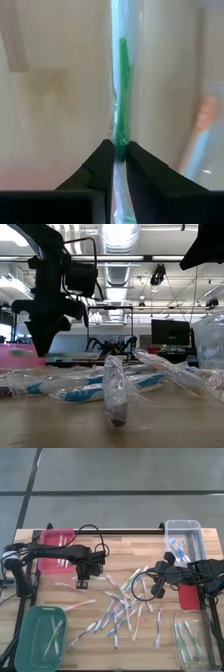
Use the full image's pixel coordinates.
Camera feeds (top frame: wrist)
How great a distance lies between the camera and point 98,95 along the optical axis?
0.426ft

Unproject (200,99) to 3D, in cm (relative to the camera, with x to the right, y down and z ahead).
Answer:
(5.9, -0.8, 13.8)

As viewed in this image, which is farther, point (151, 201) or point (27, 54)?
point (27, 54)

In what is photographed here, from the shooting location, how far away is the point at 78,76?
124mm

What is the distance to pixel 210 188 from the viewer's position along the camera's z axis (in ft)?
0.54

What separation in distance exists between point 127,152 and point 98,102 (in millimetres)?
47

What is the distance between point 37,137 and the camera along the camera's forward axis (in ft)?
0.45

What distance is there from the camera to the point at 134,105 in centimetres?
13.4

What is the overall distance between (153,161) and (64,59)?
7.9 cm

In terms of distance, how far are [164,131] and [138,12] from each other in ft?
0.26

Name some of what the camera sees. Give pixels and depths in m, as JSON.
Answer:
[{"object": "wrapped green toothbrush", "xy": [120, 74], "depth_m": 0.127}]

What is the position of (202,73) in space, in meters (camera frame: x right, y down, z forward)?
(0.058, -0.025, 0.132)

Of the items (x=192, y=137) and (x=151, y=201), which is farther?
(x=192, y=137)

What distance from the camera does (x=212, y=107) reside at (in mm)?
140

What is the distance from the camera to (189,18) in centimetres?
12.0

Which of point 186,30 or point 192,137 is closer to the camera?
point 186,30

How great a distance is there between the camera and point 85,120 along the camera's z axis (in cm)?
13.5
